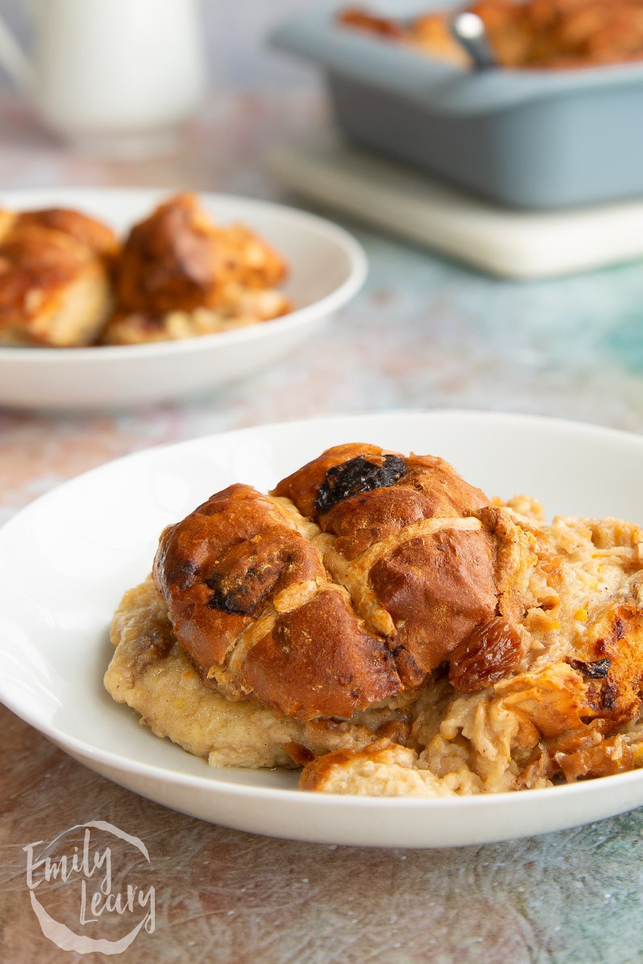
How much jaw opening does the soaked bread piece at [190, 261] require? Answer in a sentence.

In reality, the soaked bread piece at [190, 261] is 0.07 m wide.

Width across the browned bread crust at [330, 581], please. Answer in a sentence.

From the image, the width of the browned bread crust at [330, 581] is estimated at 0.09 m.

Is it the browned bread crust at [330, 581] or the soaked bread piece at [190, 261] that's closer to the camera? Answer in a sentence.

Of the browned bread crust at [330, 581] and the soaked bread piece at [190, 261], the lower depth value goes to the browned bread crust.

